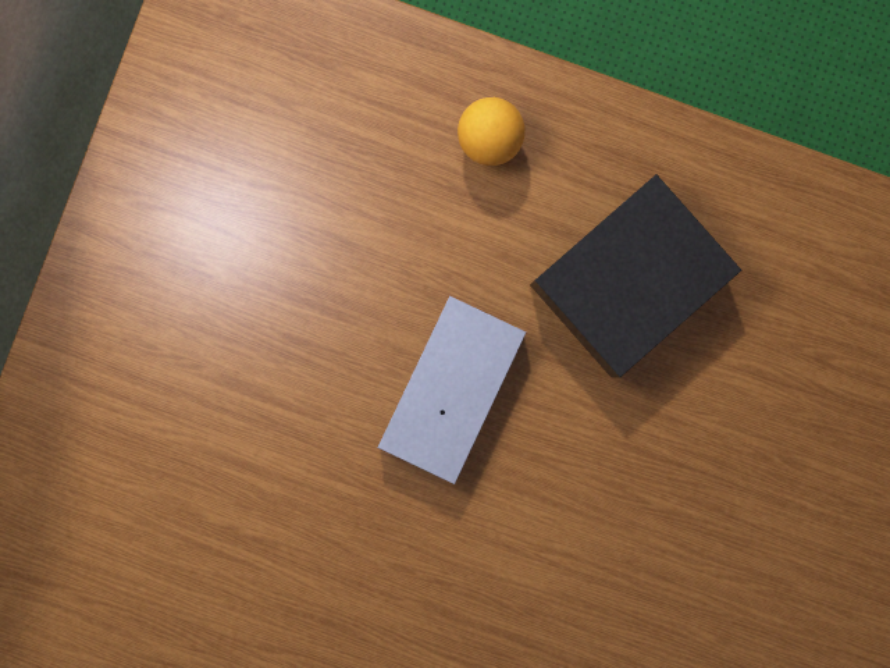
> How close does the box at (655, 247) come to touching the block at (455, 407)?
3.7 cm
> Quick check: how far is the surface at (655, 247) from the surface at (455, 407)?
24.8 cm
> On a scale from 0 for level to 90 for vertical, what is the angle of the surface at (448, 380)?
0 deg
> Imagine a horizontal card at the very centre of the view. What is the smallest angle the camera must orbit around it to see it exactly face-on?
2 deg
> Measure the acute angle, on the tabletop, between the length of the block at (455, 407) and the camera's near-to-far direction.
26 deg
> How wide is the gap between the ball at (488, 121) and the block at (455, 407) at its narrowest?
13.5 cm
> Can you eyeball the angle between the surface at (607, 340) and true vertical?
90 deg
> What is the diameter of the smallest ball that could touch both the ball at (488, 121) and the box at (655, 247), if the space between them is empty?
10.6 cm
